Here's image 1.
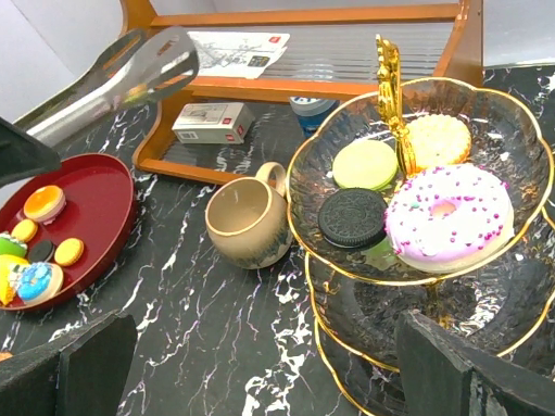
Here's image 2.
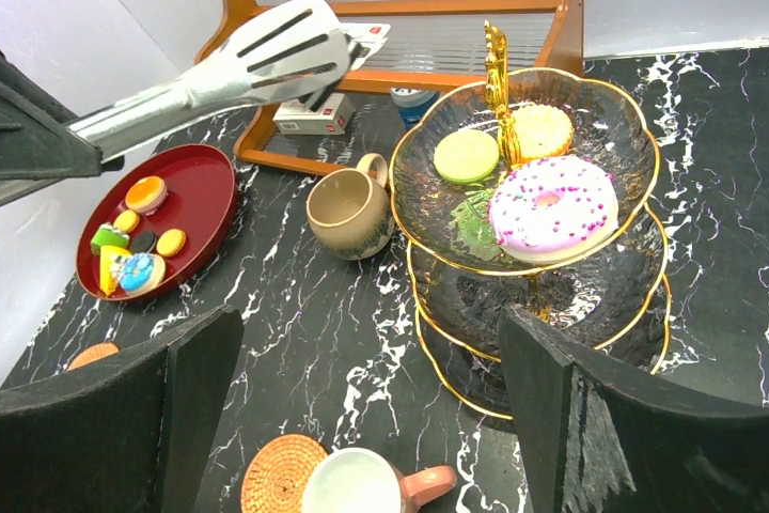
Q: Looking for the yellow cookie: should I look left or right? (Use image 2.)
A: left
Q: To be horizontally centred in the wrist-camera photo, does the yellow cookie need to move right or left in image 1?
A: right
